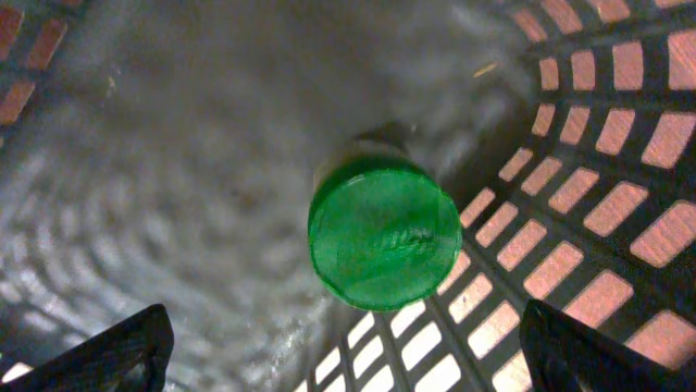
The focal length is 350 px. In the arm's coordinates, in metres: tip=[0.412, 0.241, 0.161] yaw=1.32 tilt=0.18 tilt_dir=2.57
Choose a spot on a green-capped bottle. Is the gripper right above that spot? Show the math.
Green-capped bottle: pixel (383, 231)
Where the gripper would land: (339, 243)
Gap right in the picture ≈ 0.018 m
Gap up in the picture ≈ 0.005 m
Picture right, in the arm's axes = (cos(yaw), sin(yaw)) = (cos(1.32), sin(1.32)) = (0.248, 0.969)
Picture up, in the arm's axes = (-sin(yaw), cos(yaw)) = (-0.969, 0.248)
Move = gap right · picture right + gap up · picture up = 0.018 · (0.248, 0.969) + 0.005 · (-0.969, 0.248) = (0.000, 0.019) m
New position = tip + move = (0.412, 0.241) + (0.000, 0.019) = (0.412, 0.260) m
Distance to move = √(0.000² + 0.019²) = 0.019 m
Lined up (within 0.02 m)? 0.019 < 0.02, so yes
